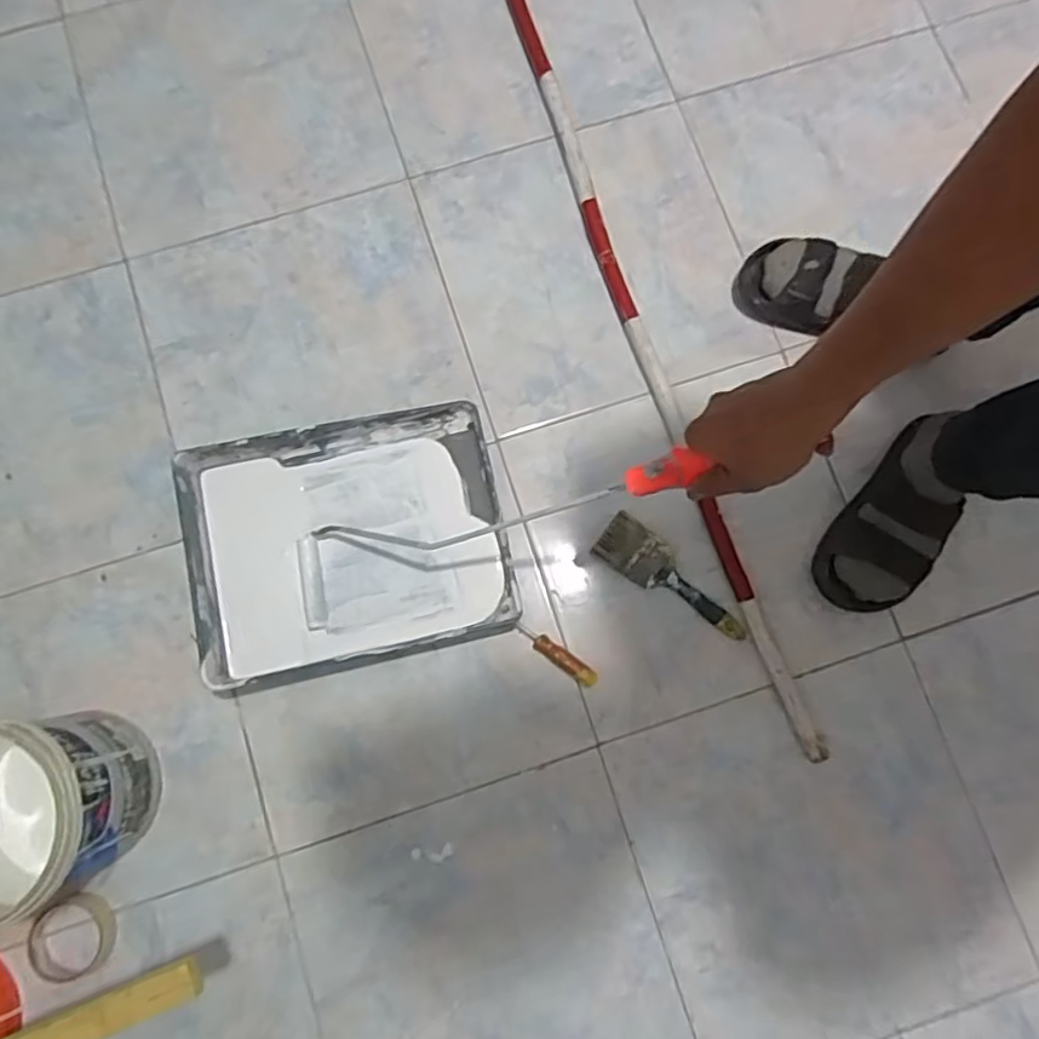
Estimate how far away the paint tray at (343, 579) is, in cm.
84.5
